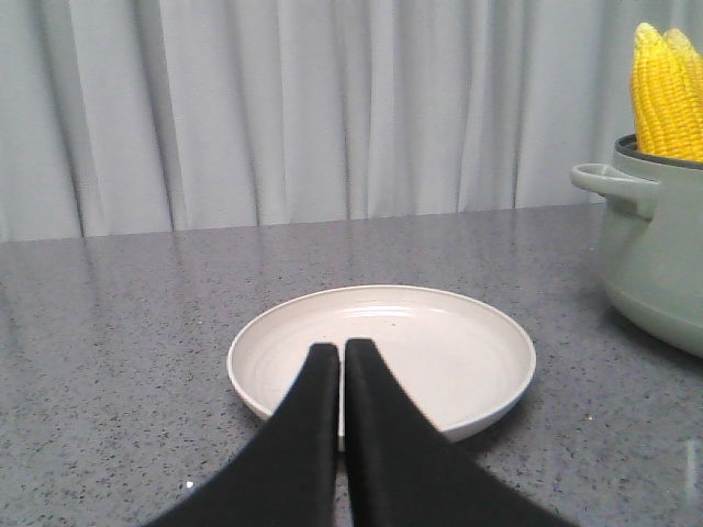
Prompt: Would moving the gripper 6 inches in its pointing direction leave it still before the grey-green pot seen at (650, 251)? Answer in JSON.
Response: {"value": true}

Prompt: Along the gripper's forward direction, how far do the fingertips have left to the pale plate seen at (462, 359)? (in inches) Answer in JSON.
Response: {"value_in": 8.5}

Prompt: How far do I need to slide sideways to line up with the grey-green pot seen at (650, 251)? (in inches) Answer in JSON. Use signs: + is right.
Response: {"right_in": 8.2}

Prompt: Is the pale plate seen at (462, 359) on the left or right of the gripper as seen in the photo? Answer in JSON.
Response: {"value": "right"}

